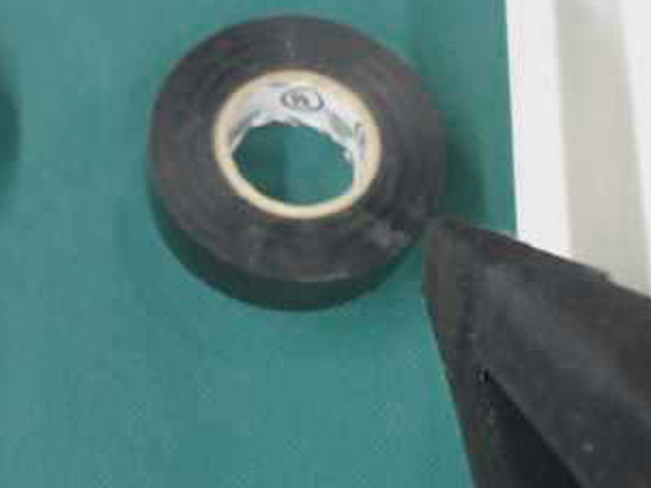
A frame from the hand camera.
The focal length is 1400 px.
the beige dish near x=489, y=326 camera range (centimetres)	beige dish not visible
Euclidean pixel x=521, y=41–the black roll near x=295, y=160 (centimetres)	5.9
